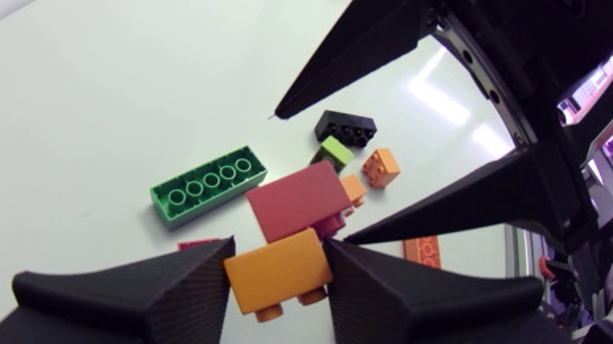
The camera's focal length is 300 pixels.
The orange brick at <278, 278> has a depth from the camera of 9.0 cm.
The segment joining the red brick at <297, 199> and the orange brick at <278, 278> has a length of 2.7 cm.
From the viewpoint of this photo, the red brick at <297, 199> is 9.9 cm away.
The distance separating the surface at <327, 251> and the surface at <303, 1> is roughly 59.7 cm.
